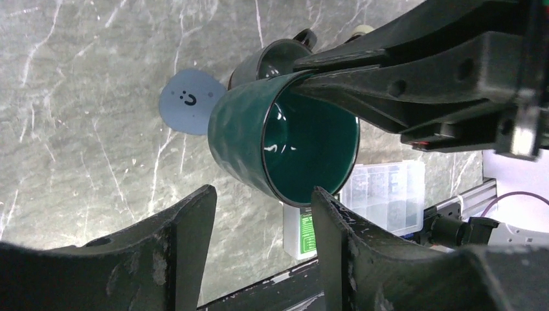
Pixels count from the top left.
axial distance tip to the glossy mauve-grey ceramic mug seen at (279, 61): 9.3 inches
the glossy mauve-grey ceramic mug seen at (279, 61) lateral offset from jaws: 0.4 inches to the right
